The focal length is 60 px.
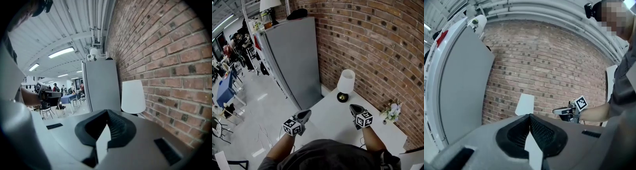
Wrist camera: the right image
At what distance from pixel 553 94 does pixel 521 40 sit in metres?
0.90

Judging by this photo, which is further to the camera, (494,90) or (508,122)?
(494,90)

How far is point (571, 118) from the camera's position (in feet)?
0.89

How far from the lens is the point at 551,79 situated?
71.1cm

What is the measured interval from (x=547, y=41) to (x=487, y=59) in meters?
0.88

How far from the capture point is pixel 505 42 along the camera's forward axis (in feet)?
2.46

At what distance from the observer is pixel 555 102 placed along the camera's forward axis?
683mm

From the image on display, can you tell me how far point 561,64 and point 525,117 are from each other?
2.777ft

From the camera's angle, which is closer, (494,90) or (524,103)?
(524,103)

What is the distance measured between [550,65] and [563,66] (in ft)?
0.62

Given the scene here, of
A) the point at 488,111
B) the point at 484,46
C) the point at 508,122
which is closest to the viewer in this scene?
the point at 508,122

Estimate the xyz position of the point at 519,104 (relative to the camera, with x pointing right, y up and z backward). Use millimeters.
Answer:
(-81, -157, -456)

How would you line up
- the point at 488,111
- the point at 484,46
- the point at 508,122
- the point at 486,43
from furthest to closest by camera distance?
the point at 486,43 → the point at 488,111 → the point at 484,46 → the point at 508,122

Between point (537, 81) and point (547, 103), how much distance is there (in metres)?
0.29

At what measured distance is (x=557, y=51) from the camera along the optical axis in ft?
2.48

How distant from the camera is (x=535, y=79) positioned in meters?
0.70

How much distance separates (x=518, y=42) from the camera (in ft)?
2.47

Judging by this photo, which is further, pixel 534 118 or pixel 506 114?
pixel 506 114

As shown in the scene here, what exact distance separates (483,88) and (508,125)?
0.70 m

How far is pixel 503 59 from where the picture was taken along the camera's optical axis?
718 mm

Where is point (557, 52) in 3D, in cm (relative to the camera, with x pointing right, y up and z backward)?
(40.4, 46.1, -75.4)

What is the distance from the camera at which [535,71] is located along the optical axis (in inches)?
28.08

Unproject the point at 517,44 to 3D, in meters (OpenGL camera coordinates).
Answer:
(-0.182, 0.595, -0.749)
